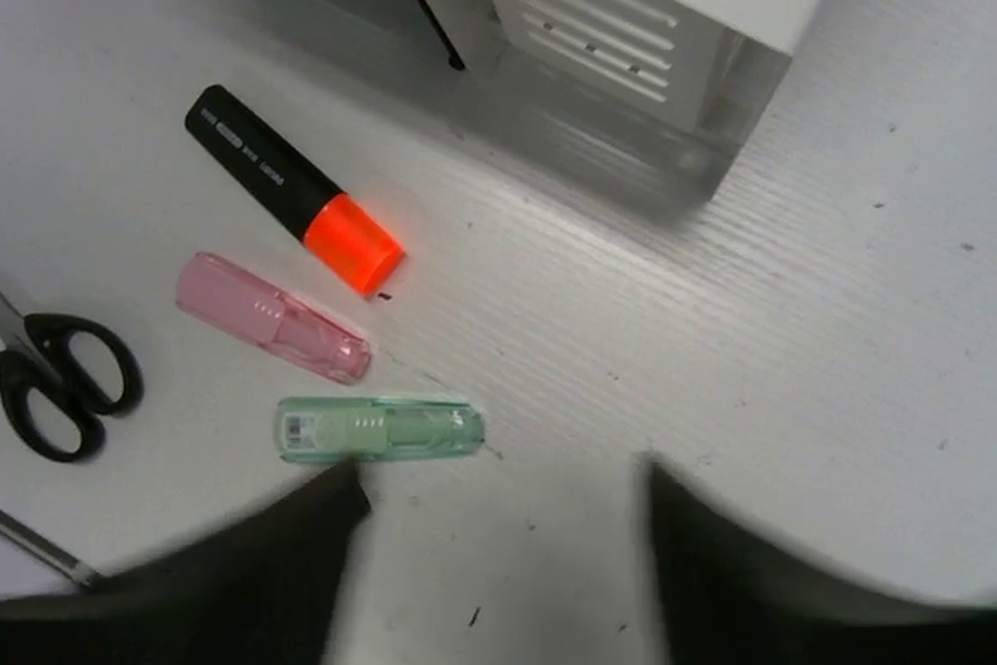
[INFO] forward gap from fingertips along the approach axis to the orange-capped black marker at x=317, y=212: 13.7 cm.
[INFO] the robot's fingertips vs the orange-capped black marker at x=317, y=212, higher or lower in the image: Lower.
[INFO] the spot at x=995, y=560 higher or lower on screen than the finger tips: Lower.
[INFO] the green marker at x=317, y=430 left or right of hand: Left.
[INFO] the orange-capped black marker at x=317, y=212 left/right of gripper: Left.
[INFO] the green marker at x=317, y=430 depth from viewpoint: 27.1 cm.
